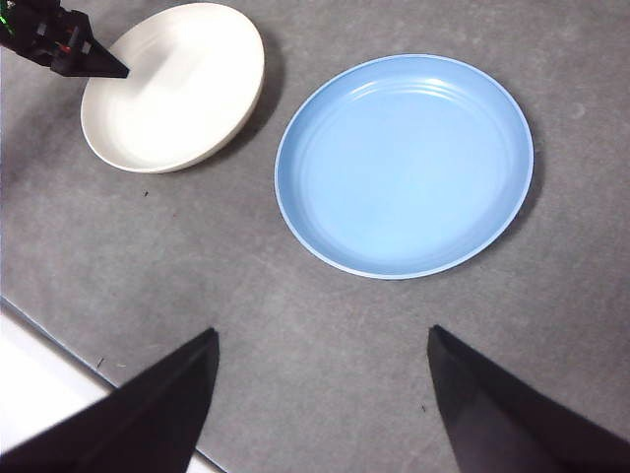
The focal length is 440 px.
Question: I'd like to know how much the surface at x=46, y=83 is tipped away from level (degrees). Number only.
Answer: 0

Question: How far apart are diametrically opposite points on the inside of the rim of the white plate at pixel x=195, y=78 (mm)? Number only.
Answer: 186

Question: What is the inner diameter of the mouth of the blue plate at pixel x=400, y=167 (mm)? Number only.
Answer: 183

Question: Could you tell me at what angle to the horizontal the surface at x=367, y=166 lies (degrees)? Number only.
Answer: 3

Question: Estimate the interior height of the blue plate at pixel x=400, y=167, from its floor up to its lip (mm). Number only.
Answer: 20

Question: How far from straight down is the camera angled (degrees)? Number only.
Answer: 27

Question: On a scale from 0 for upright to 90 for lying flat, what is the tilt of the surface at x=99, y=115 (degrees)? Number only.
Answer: 52

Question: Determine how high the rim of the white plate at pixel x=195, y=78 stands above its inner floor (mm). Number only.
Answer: 22

